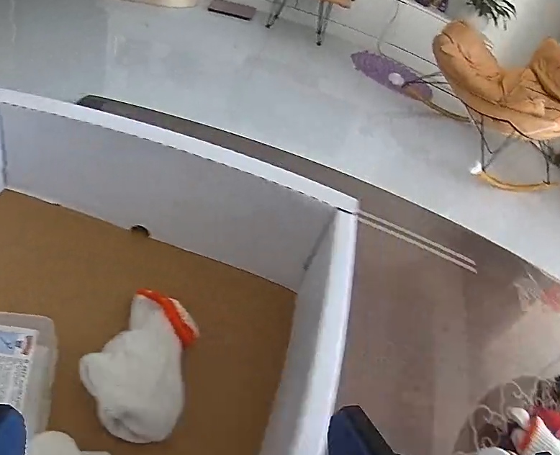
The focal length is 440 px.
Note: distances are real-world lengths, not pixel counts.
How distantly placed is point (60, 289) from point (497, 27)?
287.7 cm

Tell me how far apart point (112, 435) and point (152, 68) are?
172.8cm

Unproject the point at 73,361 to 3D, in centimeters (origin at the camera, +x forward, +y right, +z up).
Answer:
(26.2, -13.6, -8.8)

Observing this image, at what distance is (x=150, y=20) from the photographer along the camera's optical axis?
208.4 cm

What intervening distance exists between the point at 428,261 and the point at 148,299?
0.31m

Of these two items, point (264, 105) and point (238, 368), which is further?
point (264, 105)

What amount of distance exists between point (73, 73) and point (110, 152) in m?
1.53

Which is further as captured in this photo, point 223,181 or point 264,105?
point 264,105

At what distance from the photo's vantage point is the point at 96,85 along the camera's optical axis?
60.01 inches

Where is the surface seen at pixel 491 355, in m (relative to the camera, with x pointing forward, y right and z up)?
(0.404, 0.222, -0.118)

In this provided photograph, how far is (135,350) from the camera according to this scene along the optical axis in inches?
9.56

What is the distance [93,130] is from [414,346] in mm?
319

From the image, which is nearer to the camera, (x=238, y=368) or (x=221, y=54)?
(x=238, y=368)

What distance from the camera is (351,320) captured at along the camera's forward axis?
37.4 cm

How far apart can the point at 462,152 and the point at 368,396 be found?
1.91 metres

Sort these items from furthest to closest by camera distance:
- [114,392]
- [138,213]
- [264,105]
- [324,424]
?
[264,105]
[138,213]
[114,392]
[324,424]

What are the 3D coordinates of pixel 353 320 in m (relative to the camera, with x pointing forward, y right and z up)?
(0.375, 0.065, -0.077)

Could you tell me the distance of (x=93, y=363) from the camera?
22.7cm

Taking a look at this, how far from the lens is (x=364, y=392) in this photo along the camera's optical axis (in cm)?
32.7

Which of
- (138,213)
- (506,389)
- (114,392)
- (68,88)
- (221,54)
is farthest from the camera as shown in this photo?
(221,54)

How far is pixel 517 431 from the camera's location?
335mm

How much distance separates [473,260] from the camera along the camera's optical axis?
498mm

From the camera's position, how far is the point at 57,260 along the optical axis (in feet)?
1.02
